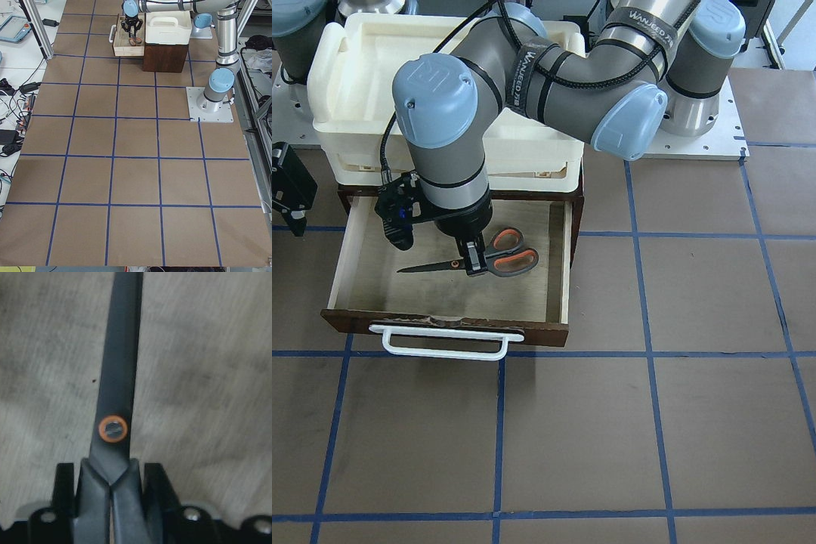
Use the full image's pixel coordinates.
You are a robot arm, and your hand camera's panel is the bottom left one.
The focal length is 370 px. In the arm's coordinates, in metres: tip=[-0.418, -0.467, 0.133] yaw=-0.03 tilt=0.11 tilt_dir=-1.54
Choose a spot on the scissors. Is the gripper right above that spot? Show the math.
Scissors: at (120, 370)
Going straight down, the gripper lands at: (109, 511)
Error right in the picture ≈ 0.002 m
Error up in the picture ≈ 0.065 m
Picture right, in the arm's axes = (cos(yaw), sin(yaw)) = (cos(-0.03), sin(-0.03)) = (1.000, -0.030)
Picture up, in the arm's axes = (-sin(yaw), cos(yaw)) = (0.030, 1.000)
Move = error right × picture right + error up × picture up = 0.002 × (1.000, -0.030) + 0.065 × (0.030, 1.000) = (0.004, 0.065) m
New position = tip + move = (-0.418, -0.467) + (0.004, 0.065) = (-0.414, -0.402) m
Length of the move = √(0.004² + 0.065²) = 0.065 m
Lined up (within 0.02 m)? 0.065 ≥ 0.02, so no
